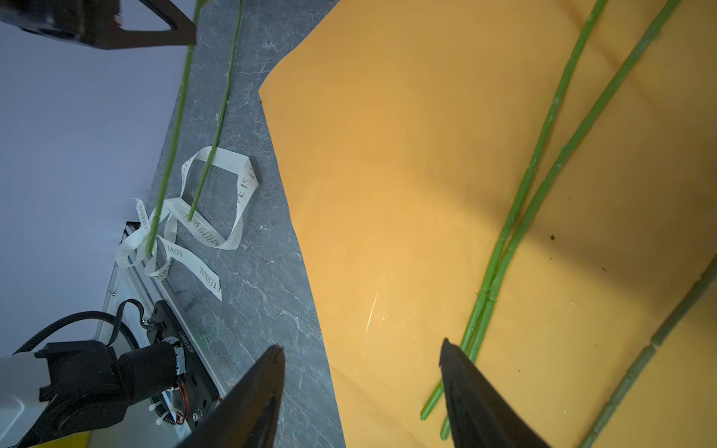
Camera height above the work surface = 20.6 cm
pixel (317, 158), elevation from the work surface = 0.0 cm
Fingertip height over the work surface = 12.1 cm
